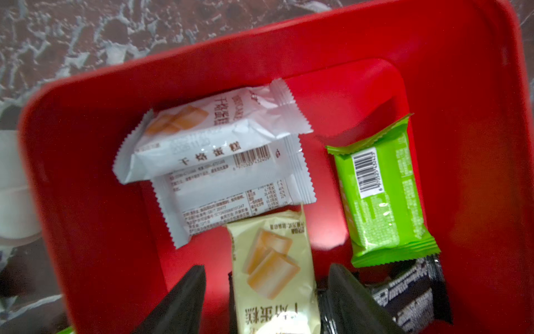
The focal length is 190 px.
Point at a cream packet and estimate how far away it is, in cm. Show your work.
Pixel: (277, 306)
Endpoints: (231, 274), (313, 271)
Size in pixels = sqrt((313 - 231)**2 + (274 - 271)**2) = 82 px
Physical size ~ 4.5 cm
Depth = focal length * physical size / size in pixels = 190 * 4.5 / 82 = 10.4 cm
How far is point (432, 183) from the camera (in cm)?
11.9
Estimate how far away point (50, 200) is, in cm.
7.0
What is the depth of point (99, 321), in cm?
7.8
